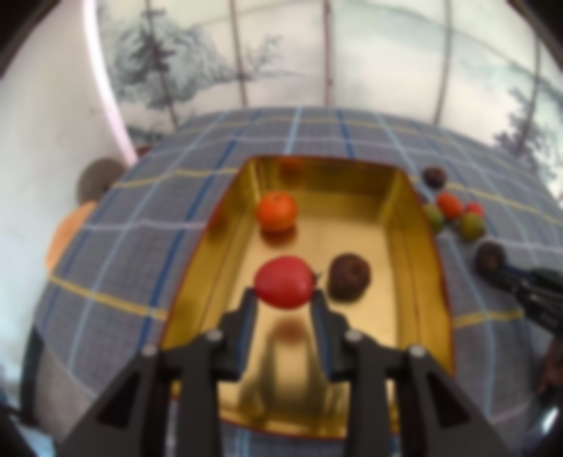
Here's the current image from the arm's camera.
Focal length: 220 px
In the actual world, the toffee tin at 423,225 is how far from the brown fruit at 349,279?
~8.1 cm
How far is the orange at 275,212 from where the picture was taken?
~19.7 cm
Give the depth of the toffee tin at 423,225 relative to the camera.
~15.5 cm
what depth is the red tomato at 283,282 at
~10.3 cm
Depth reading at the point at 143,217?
~25.2 cm
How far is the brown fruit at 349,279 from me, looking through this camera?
~15.7 cm
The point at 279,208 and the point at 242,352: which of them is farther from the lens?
The point at 279,208
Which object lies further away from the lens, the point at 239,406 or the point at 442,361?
The point at 239,406
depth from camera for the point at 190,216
~24.6 cm
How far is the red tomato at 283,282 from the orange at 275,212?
~10.5 cm
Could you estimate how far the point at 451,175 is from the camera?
~28.4 cm
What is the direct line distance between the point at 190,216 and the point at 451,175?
~42.1 cm
